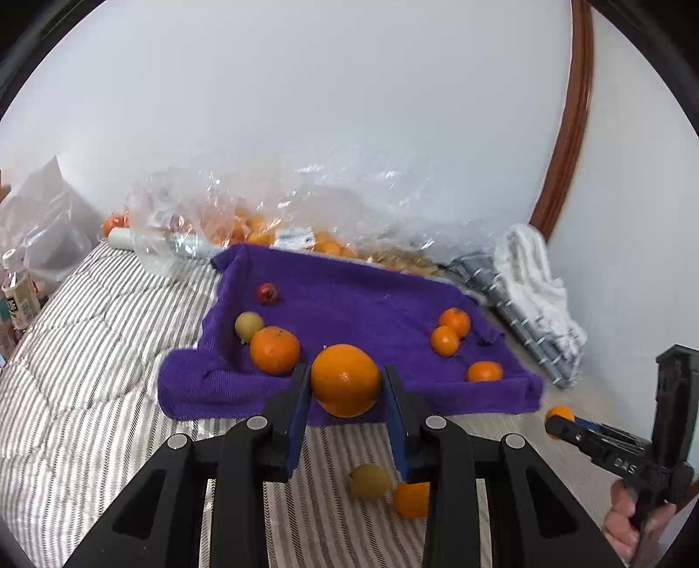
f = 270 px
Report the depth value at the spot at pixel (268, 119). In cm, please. 35.3
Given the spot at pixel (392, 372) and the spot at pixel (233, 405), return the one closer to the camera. spot at pixel (392, 372)
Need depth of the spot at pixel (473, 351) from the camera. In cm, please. 31.7
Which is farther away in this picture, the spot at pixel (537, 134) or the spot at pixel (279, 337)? spot at pixel (537, 134)
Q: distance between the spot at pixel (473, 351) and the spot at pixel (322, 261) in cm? 22.9
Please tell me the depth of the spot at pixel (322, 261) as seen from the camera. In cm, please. 34.0
